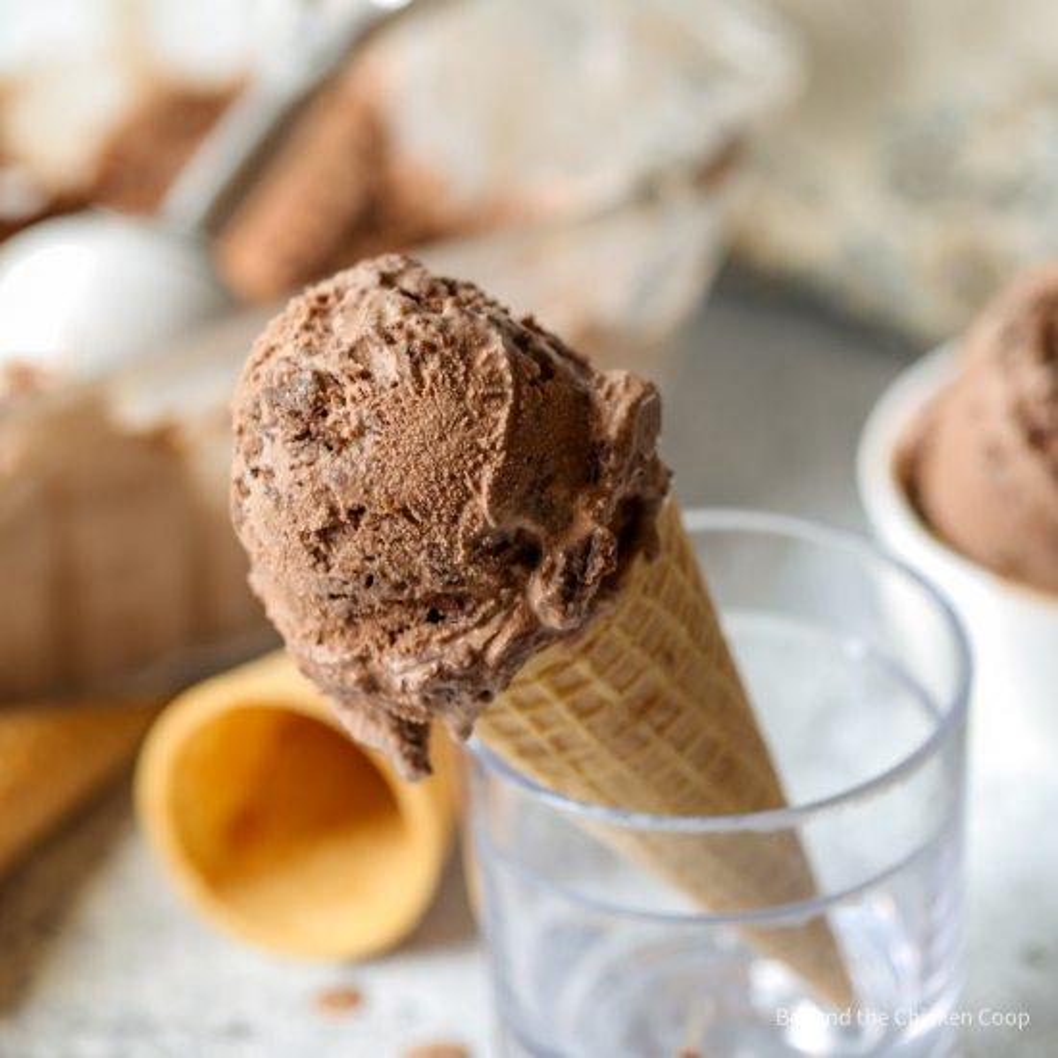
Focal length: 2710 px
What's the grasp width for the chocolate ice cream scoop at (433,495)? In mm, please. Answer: 58 millimetres
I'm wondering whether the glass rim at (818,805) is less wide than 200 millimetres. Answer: yes
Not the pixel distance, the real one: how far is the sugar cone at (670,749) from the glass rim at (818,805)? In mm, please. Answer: 23 millimetres
